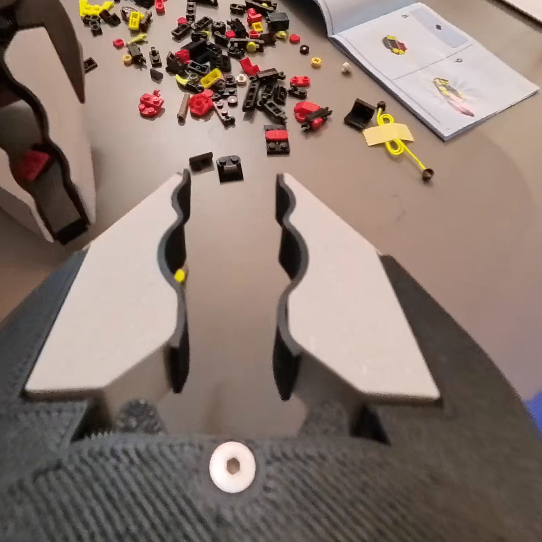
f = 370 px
<question>So how far is the open instruction booklet @ (397, 38) from point (37, 500)? Use m.</question>
<answer>0.368</answer>
<question>Okay, point (26, 106) versus the open instruction booklet @ (397, 38): which one's closer to the camera?</question>
<answer>point (26, 106)</answer>
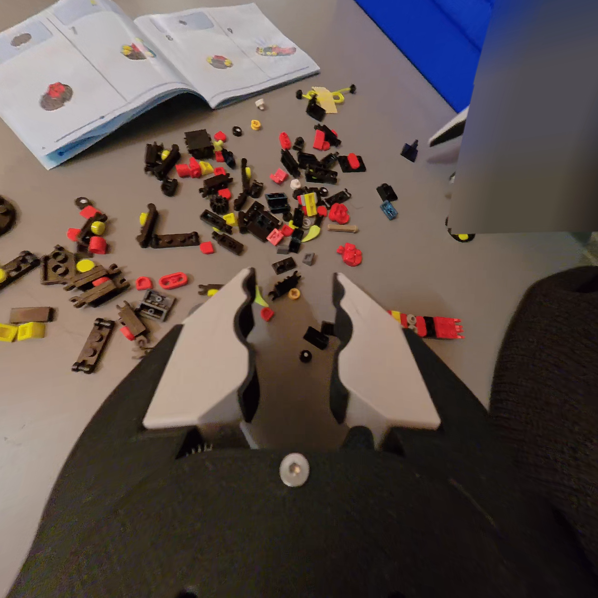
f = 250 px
<question>So how far is the open instruction booklet @ (129, 64) from the grey table @ (404, 226)? Use m.</question>
<answer>0.239</answer>
<question>Okay, the open instruction booklet @ (129, 64) versus point (425, 235): which one's closer to the camera?</question>
<answer>open instruction booklet @ (129, 64)</answer>
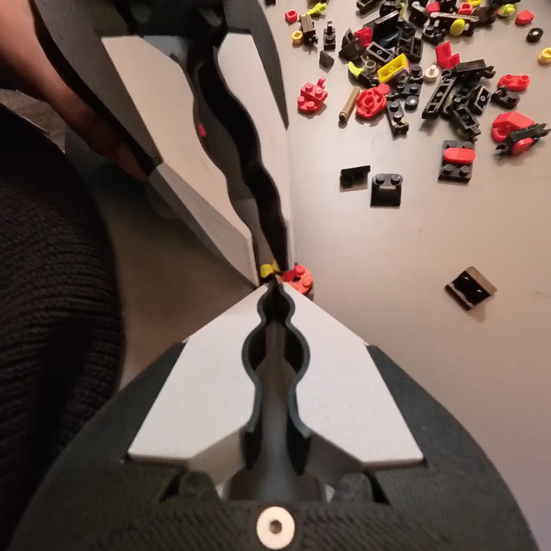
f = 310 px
<question>So how far is the lone black plate @ (470, 287) from the assembly @ (298, 277)? Use m.</question>
<answer>0.083</answer>
<question>Okay, the assembly @ (298, 277) versus point (127, 240): which one's closer to the camera?</question>
<answer>assembly @ (298, 277)</answer>
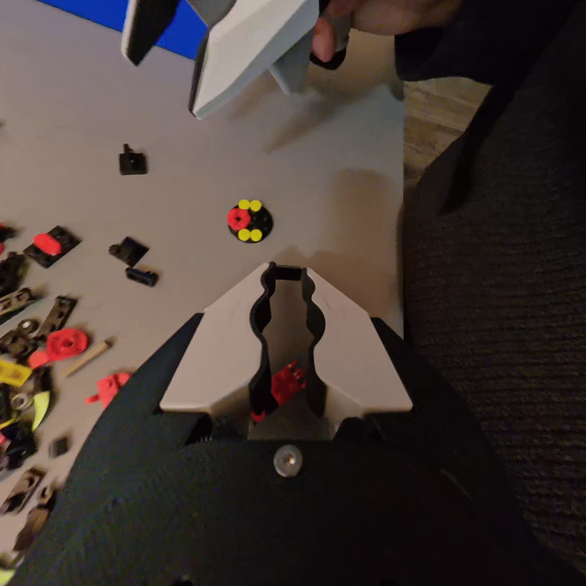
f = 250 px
<question>So how far is point (127, 402) from point (266, 37)? Use m.</question>
<answer>0.136</answer>
<question>Okay, the red brick assembly @ (287, 382) versus point (127, 402): which one's closer to the camera?</question>
<answer>point (127, 402)</answer>
